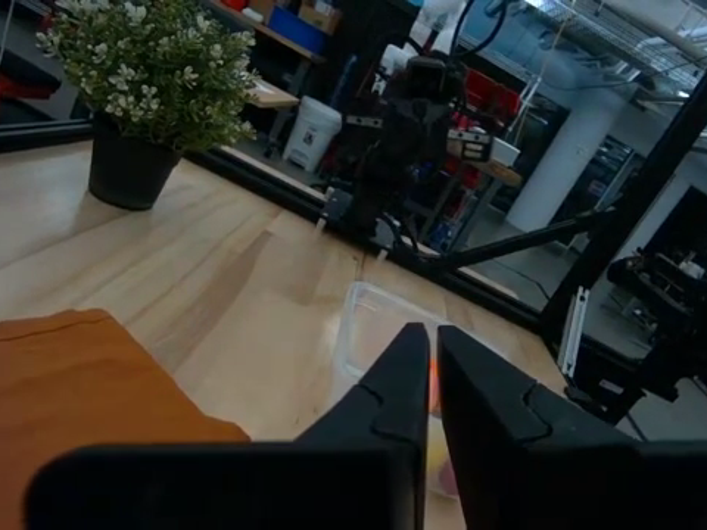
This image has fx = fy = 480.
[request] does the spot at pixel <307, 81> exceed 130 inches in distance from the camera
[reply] Yep.
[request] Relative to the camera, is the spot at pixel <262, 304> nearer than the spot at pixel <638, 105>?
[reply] Yep.
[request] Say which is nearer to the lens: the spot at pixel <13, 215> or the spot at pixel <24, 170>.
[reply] spot at pixel <13, 215>
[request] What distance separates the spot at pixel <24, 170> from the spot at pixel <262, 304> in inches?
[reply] 10.7
